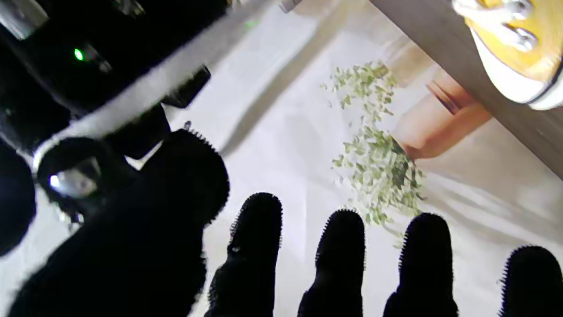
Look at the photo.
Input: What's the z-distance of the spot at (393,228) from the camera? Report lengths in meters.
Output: 0.443
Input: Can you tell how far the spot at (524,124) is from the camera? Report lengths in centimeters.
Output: 34.4
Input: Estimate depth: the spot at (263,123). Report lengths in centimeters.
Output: 62.1
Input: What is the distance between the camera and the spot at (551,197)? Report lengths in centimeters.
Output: 35.2
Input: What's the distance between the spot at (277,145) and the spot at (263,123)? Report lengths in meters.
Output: 0.055
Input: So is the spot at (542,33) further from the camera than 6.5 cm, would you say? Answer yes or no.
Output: Yes
